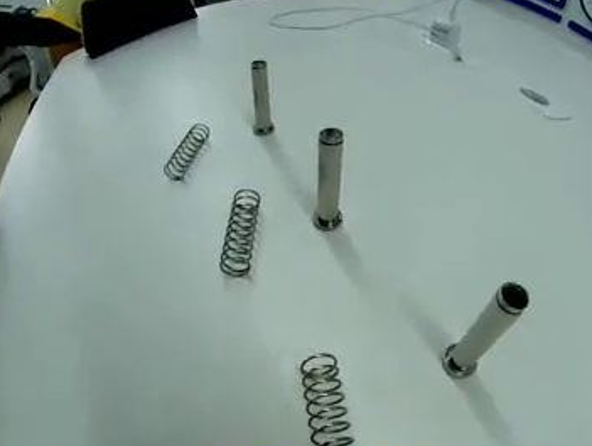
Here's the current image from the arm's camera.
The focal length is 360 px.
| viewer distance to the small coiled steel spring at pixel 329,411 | 0.128 m |
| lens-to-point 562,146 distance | 0.273 m |
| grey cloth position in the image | no grey cloth in view |
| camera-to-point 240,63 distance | 0.393 m |
